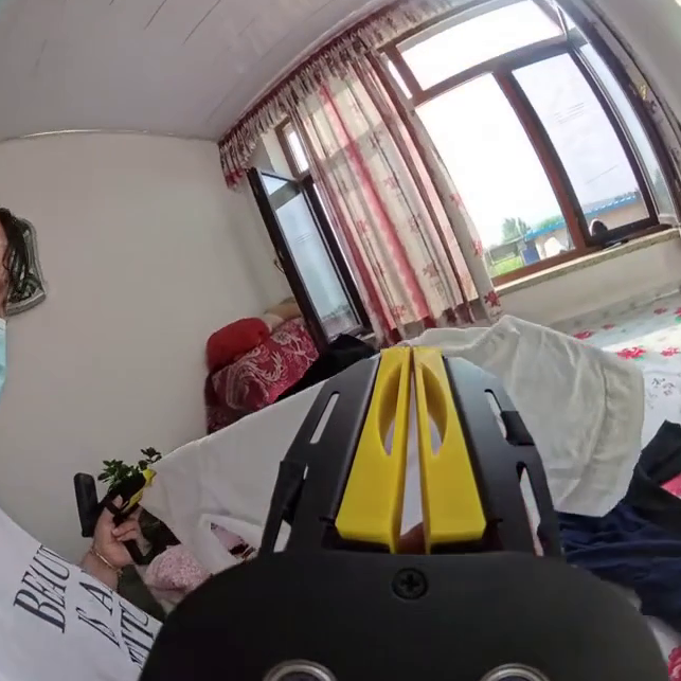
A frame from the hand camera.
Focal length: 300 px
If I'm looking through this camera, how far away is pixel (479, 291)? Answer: Approx. 6.7 ft
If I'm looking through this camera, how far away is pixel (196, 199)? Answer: Approx. 8.1 ft
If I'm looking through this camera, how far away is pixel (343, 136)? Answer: Approx. 7.1 ft
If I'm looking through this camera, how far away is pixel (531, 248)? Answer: Approx. 6.4 ft
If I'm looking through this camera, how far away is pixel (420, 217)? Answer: Approx. 6.9 ft
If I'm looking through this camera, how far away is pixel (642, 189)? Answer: Approx. 4.4 ft
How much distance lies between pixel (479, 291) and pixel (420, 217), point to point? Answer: Approx. 2.4 ft
